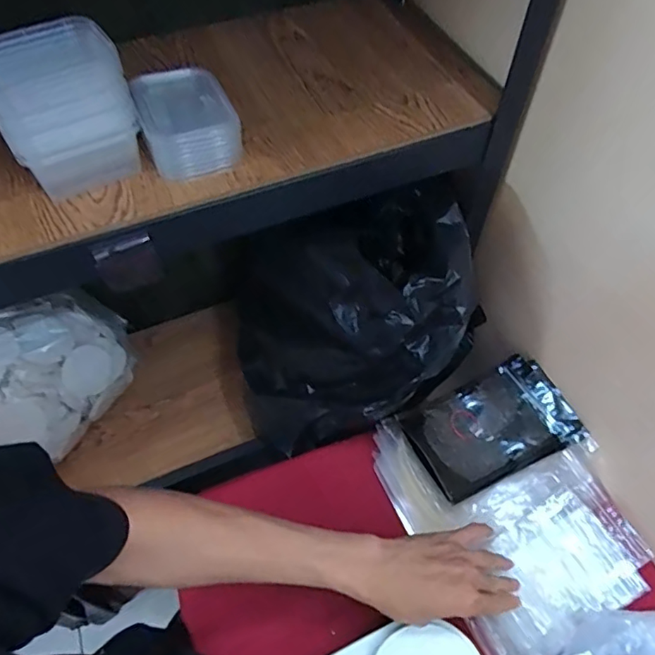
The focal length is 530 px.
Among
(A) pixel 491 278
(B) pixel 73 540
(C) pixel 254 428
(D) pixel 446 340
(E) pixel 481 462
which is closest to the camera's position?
(B) pixel 73 540

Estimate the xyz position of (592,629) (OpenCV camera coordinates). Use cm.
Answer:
(25.9, 29.6, 51.0)

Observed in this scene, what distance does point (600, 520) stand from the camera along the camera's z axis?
0.60 metres

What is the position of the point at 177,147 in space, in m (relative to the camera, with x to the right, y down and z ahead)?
(-0.133, -0.159, 0.479)

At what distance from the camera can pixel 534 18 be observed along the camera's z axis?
19.20 inches

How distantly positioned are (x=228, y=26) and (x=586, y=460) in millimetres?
671

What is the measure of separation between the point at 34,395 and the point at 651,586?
32.05 inches

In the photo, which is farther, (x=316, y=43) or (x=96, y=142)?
(x=316, y=43)

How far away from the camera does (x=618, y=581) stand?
0.56 m

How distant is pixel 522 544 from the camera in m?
0.59

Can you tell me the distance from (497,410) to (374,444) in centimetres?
16.1

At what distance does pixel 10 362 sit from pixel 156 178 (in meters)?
0.40

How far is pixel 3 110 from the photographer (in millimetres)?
422

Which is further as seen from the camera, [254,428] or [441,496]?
[254,428]

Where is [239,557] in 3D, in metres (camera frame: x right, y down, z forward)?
(-0.073, 0.192, 0.439)

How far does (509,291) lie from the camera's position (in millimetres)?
732

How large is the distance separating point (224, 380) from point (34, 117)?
1.941 feet

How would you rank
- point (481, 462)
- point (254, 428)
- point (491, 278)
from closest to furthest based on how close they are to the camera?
point (481, 462), point (491, 278), point (254, 428)

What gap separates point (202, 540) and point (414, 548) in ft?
0.67

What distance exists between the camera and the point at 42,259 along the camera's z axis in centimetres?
46.2

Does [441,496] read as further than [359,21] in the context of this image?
No

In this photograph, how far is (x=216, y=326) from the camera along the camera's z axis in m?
1.04

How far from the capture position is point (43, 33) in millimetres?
441
